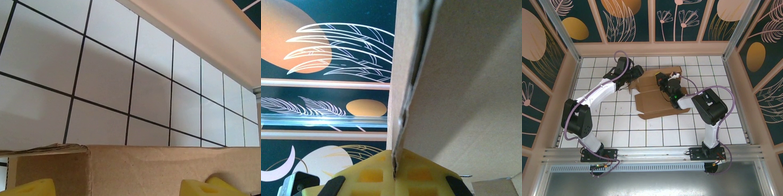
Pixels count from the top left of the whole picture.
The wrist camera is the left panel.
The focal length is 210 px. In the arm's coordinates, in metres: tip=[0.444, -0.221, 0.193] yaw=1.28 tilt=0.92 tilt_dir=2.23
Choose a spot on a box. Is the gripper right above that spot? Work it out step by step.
Box: at (157, 178)
Going straight down, the gripper lands at: (93, 185)
Offset right in the picture ≈ 0.047 m
Offset up in the picture ≈ 0.003 m
Picture right, in the arm's axes = (cos(yaw), sin(yaw)) = (cos(1.28), sin(1.28)) = (0.287, 0.958)
Picture up, in the arm's axes = (-sin(yaw), cos(yaw)) = (-0.958, 0.287)
Move = offset right × picture right + offset up × picture up = 0.047 × (0.287, 0.958) + 0.003 × (-0.958, 0.287) = (0.011, 0.046) m
Target = tip + move = (0.444, -0.221) + (0.011, 0.046) = (0.455, -0.175) m
Length of the move = √(0.011² + 0.046²) = 0.047 m
Lined up (within 0.02 m)? 0.047 ≥ 0.02, so no
